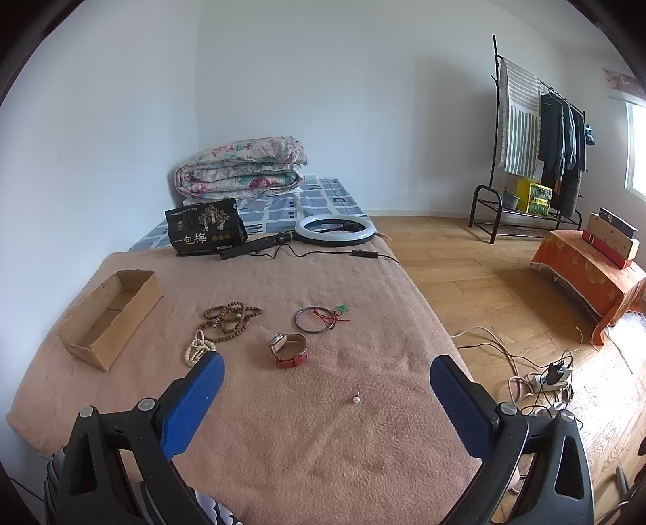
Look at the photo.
Q1. width of the watch, in inches?
A1. 2.2

Q2. Measure the straight-line distance from the cardboard box at 117,320 to the black snack bag at 205,228. Measure in inches.
A2. 14.8

